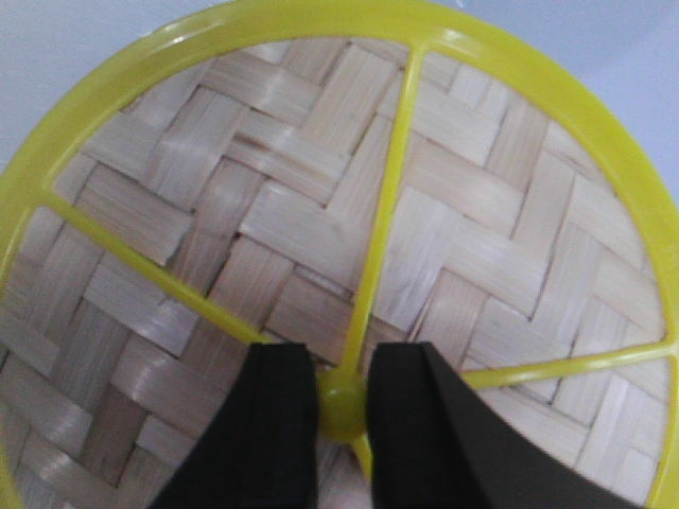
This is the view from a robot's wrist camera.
A straight line from point (506, 70) to the woven bamboo lid at (319, 212) would be 8.1 cm long.
The woven bamboo lid at (319, 212) sits 14.2 cm from the camera.
The straight-line distance between point (295, 250) and point (25, 351) is 7.5 cm.
The Euclidean distance from point (642, 234) to point (85, 432) measures 16.8 cm.
Point (85, 432) has a depth from the camera of 13.0 cm.
The distance between the lens and point (295, 250) is 13.8 cm.
Point (25, 351) appears at a camera distance of 13.8 cm.
